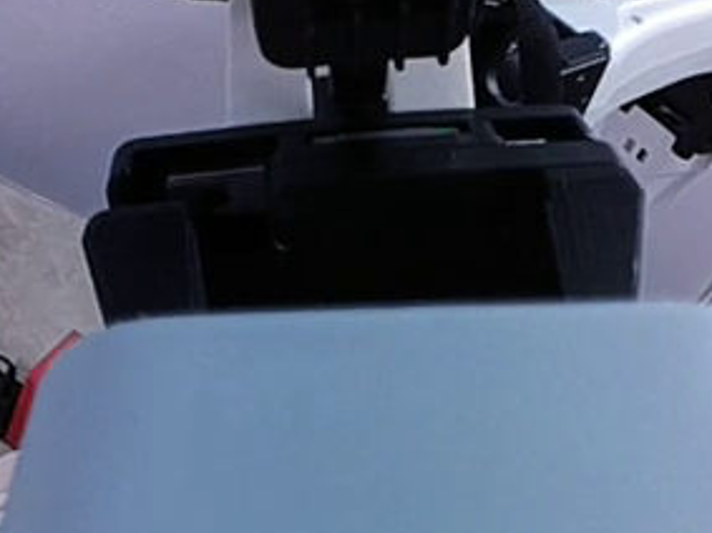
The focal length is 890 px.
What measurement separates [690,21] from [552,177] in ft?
0.89

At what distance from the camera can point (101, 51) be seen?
744 millimetres

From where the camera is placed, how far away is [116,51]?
744 millimetres

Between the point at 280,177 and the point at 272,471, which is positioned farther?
the point at 280,177

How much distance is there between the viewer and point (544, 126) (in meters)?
0.18

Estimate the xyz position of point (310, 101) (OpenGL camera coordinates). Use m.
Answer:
(-0.009, 0.034, -0.181)

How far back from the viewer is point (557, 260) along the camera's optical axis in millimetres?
158

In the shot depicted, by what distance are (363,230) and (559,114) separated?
1.93 inches

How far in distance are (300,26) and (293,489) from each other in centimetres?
9.6

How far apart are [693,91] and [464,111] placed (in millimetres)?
359

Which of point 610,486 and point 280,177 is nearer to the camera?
point 610,486

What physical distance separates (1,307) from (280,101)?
48.6 cm

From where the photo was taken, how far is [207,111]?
769 mm

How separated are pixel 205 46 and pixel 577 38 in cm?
48.7

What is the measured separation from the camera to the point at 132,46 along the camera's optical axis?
742 mm

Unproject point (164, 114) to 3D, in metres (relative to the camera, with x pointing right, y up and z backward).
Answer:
(-0.168, 0.136, -0.770)

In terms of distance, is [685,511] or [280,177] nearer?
[685,511]

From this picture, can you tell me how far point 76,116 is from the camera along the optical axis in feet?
2.52

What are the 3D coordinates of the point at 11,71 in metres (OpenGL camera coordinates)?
(-0.308, 0.180, -0.750)

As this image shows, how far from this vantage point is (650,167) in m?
0.52

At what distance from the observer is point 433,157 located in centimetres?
16.5
